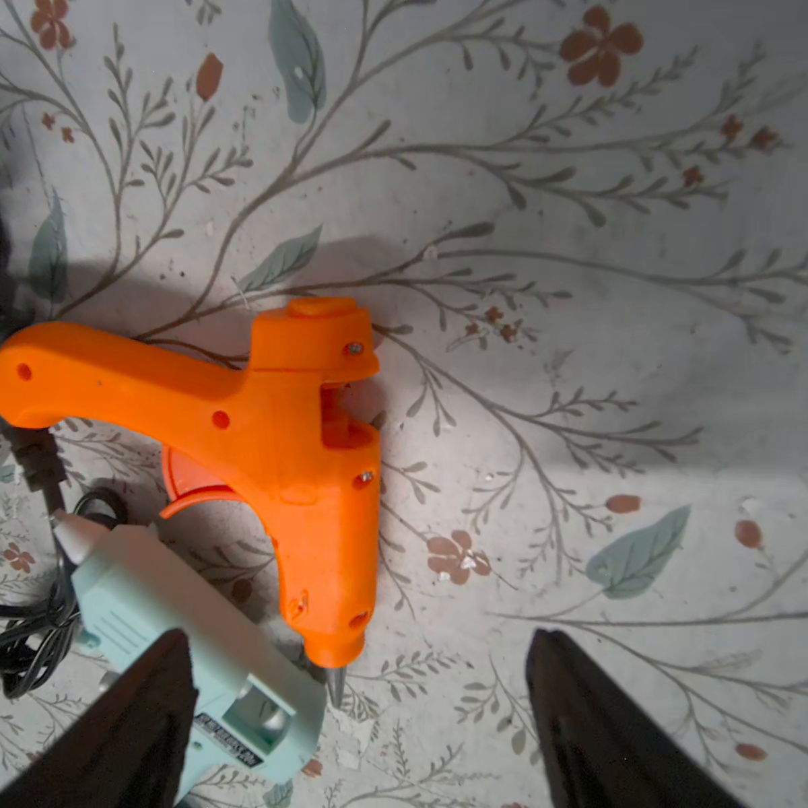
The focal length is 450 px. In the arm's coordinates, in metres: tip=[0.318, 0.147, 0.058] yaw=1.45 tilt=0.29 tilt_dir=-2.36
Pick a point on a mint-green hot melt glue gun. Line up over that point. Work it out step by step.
Mint-green hot melt glue gun: pixel (260, 705)
Spot straight below the gripper: (409, 519)
Error right in the picture: about -0.046 m
Error up in the picture: about -0.060 m
Picture right, in the arm's axes = (cos(yaw), sin(yaw)) = (cos(1.45), sin(1.45)) = (0.121, 0.993)
Picture up, in the arm's axes = (-sin(yaw), cos(yaw)) = (-0.993, 0.121)
Move = error right * picture right + error up * picture up = -0.046 * (0.121, 0.993) + (-0.060) * (-0.993, 0.121) = (0.054, -0.053) m
Goal = tip + move = (0.318, 0.147) + (0.054, -0.053) = (0.372, 0.094) m
Distance to move = sqrt(0.054^2 + (-0.053)^2) = 0.076 m
Lined up to begin with (within 0.02 m)? 0.076 >= 0.02, so no
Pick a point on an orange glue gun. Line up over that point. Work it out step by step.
Orange glue gun: pixel (264, 444)
Spot straight below the gripper: (409, 519)
Error right in the picture: about -0.037 m
Error up in the picture: about 0.030 m
Picture right, in the arm's axes = (cos(yaw), sin(yaw)) = (cos(1.45), sin(1.45)) = (0.121, 0.993)
Picture up, in the arm's axes = (-sin(yaw), cos(yaw)) = (-0.993, 0.121)
Move = error right * picture right + error up * picture up = -0.037 * (0.121, 0.993) + 0.030 * (-0.993, 0.121) = (-0.034, -0.033) m
Goal = tip + move = (0.318, 0.147) + (-0.034, -0.033) = (0.284, 0.114) m
Distance to move = sqrt((-0.034)^2 + (-0.033)^2) = 0.047 m
Lined up to begin with (within 0.02 m)? 0.047 >= 0.02, so no
